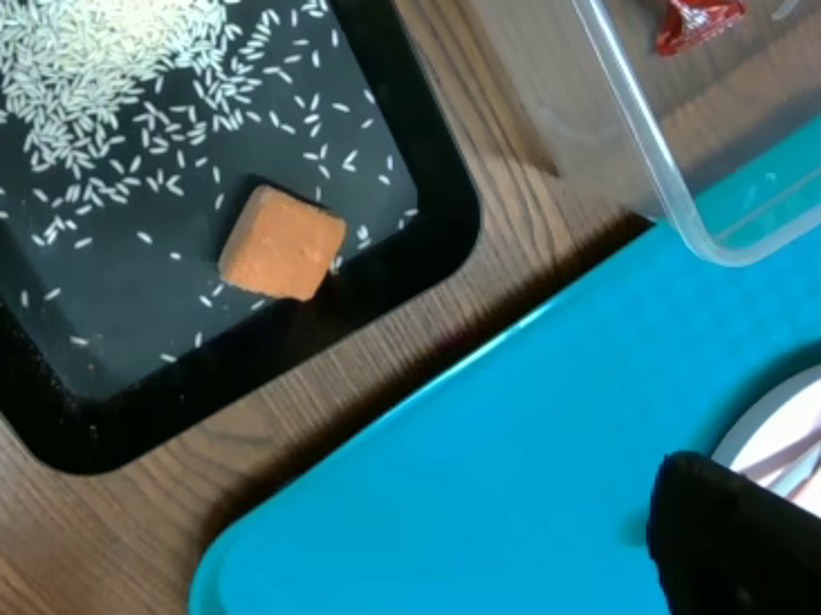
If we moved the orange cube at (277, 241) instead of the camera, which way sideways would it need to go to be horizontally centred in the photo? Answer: right
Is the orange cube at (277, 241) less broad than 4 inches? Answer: yep
